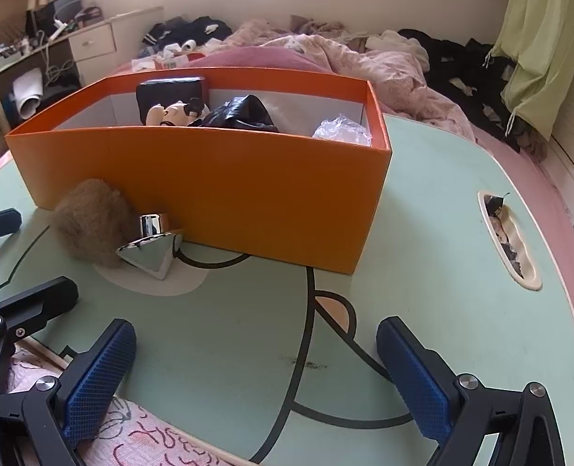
Q: Give the 3D distance separating the counter at (441, 210) and point (301, 251). Roughly is fine. Answer in a sentence.
A: The counter at (441, 210) and point (301, 251) sit about 121 millimeters from each other.
Q: Give the 3D distance separating point (180, 130) and point (60, 65). Roughly is fine. Tell me briefly.
A: Point (180, 130) and point (60, 65) sit about 1982 millimeters from each other.
Q: Give the 3D distance separating point (231, 365) and point (482, 342). Roughly is fine. Tell me briefly.
A: Point (231, 365) and point (482, 342) sit about 124 millimeters from each other.
Q: Give the 3D distance separating point (64, 387) and point (36, 108). Roughly is fine. Tell me briefly.
A: Point (64, 387) and point (36, 108) sit about 1859 millimeters from each other.
Q: What's the distance to the counter at (441, 210) from the camera position? Roughly is fine. Tell me briefly.
A: The scene depth at the counter at (441, 210) is 189 millimeters.
Q: depth from camera for point (482, 342)
Roughly is fine. Answer in a sentence.
A: In this image, the depth of point (482, 342) is roughly 115 millimeters.
Q: Point (301, 251) or point (180, 130), which one's closer? Answer in a sentence.
A: Measured from the camera, the closer of point (180, 130) and point (301, 251) is point (180, 130).
